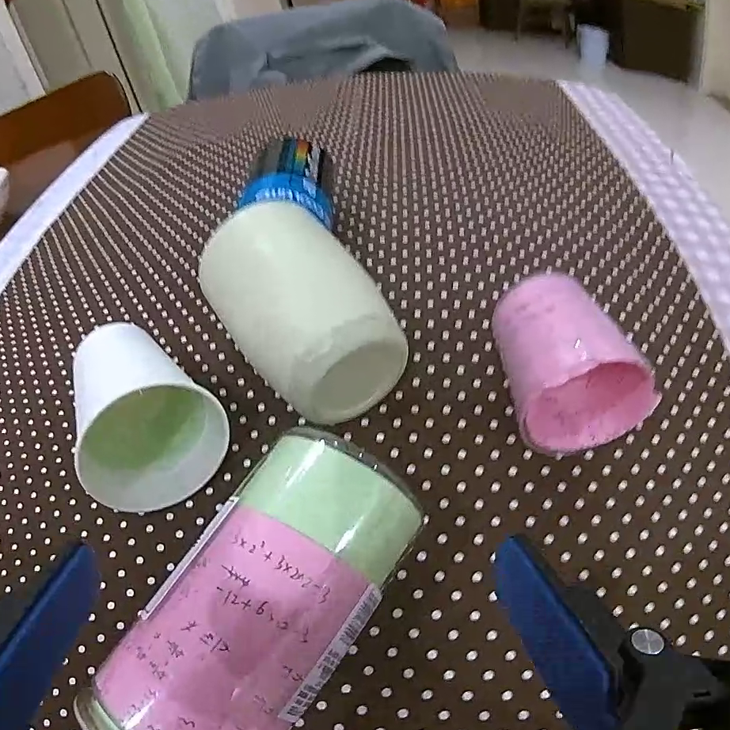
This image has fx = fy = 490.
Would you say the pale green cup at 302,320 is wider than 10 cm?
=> No
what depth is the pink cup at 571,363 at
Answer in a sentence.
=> The pink cup at 571,363 has a depth from the camera of 17.5 cm.
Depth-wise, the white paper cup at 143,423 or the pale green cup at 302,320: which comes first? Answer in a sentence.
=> For the white paper cup at 143,423 versus the pale green cup at 302,320, closer to the camera is the pale green cup.
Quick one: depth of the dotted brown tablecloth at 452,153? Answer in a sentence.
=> In camera coordinates, the dotted brown tablecloth at 452,153 has a depth of 38.8 cm.
